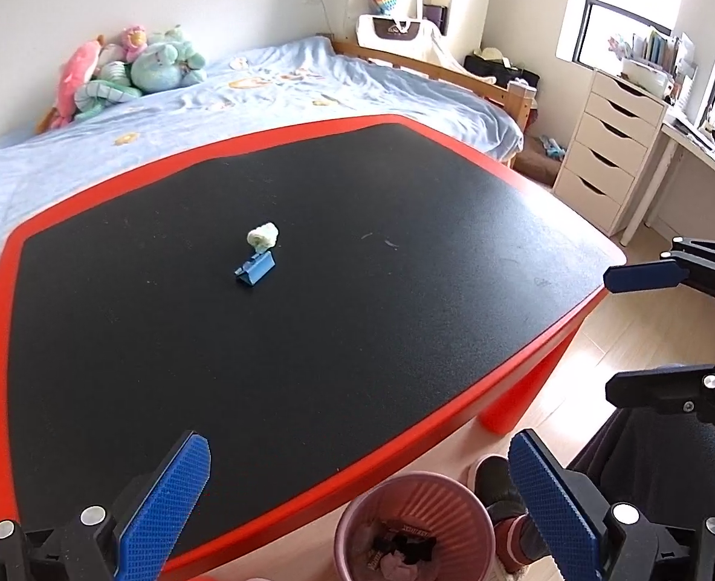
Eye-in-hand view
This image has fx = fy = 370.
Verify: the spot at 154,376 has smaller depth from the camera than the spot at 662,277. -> no
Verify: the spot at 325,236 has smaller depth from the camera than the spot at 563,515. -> no
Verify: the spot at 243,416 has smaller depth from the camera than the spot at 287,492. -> no
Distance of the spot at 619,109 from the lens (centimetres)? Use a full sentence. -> The spot at 619,109 is at a depth of 108.5 cm.
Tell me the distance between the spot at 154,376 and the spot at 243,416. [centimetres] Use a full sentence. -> distance from the spot at 154,376 to the spot at 243,416 is roughly 7.7 cm
